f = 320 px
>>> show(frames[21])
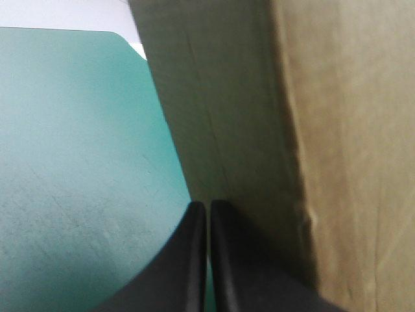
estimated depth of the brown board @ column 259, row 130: 7.8 centimeters
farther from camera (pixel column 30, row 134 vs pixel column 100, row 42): pixel column 100, row 42
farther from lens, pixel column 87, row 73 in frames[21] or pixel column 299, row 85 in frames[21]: pixel column 87, row 73 in frames[21]
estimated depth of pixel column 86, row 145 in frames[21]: 40.0 centimeters
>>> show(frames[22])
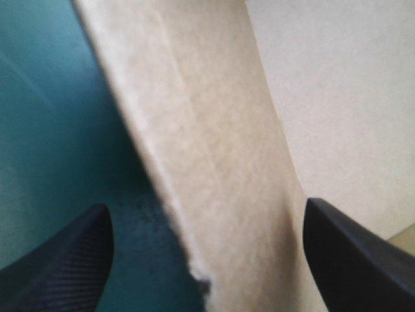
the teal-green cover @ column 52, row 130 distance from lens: 15.5 centimeters
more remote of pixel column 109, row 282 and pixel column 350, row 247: pixel column 109, row 282
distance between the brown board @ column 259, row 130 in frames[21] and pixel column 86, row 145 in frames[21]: 36.0 centimeters
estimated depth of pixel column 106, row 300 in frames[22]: 17.4 centimeters
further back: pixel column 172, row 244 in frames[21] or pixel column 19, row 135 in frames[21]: pixel column 19, row 135 in frames[21]
